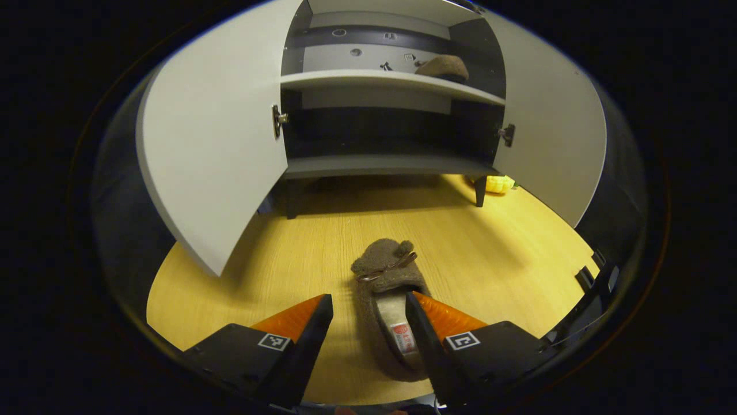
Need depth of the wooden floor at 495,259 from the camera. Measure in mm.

approximately 287 mm

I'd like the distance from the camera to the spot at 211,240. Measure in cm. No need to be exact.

approximately 11 cm

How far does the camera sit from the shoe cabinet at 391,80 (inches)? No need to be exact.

approximately 10 in

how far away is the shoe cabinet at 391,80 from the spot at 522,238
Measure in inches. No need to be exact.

approximately 20 in

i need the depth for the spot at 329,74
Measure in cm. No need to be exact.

approximately 21 cm

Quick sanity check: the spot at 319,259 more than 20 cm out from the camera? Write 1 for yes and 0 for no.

1

